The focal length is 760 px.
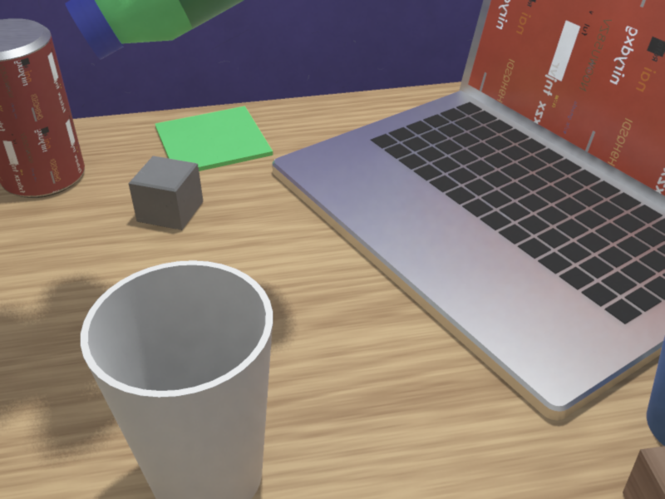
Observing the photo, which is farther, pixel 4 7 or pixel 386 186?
pixel 4 7

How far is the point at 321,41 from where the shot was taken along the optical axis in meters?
0.966

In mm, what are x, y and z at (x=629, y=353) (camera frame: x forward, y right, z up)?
(451, 176, -62)

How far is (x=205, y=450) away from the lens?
333 millimetres

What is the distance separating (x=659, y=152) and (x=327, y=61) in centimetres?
52.4

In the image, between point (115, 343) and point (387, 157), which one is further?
point (387, 157)

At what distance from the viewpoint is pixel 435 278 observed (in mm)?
504

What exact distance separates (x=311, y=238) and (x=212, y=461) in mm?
242

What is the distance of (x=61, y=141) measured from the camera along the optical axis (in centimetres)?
58.0

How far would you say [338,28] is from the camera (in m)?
0.960

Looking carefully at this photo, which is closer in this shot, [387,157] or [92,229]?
[92,229]

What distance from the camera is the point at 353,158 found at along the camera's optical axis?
61.6 centimetres

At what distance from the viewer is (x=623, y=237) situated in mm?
535

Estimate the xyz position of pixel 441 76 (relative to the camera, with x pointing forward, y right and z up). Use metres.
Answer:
(1.030, 0.148, 0.233)

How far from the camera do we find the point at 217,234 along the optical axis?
1.840ft

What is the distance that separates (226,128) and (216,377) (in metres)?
0.322

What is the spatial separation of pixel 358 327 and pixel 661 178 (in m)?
0.256

